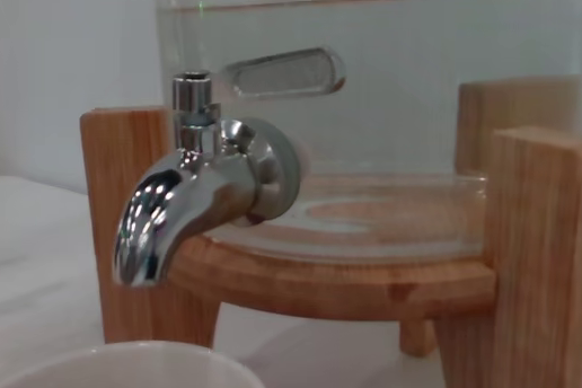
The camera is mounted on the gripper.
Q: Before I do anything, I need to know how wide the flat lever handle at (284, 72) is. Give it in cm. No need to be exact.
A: 1
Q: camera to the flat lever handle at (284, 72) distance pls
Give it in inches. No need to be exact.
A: 6
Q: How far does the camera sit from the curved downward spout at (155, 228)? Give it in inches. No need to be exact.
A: 7
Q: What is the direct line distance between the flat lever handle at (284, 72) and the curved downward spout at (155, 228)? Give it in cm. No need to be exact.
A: 5
